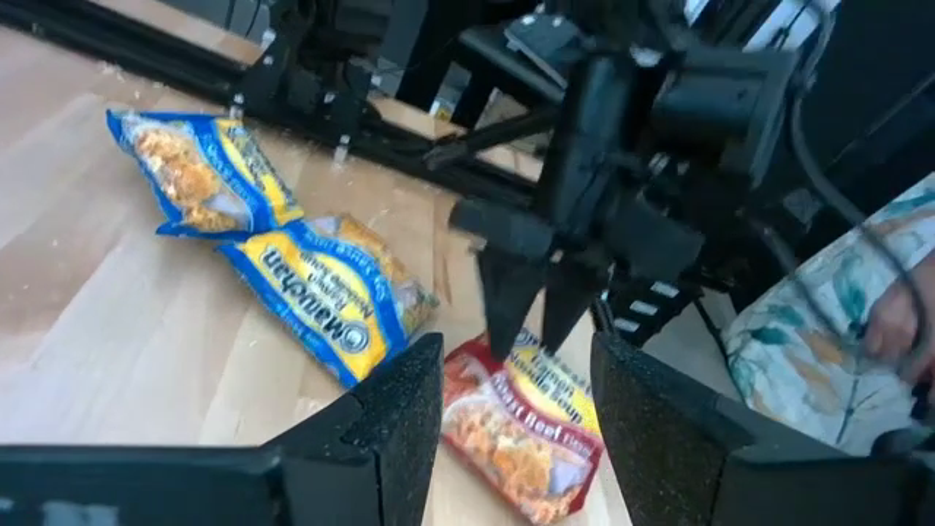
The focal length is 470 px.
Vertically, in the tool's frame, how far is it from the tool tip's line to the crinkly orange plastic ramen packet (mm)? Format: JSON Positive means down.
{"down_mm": 161}
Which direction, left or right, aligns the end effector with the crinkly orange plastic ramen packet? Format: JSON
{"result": "right"}
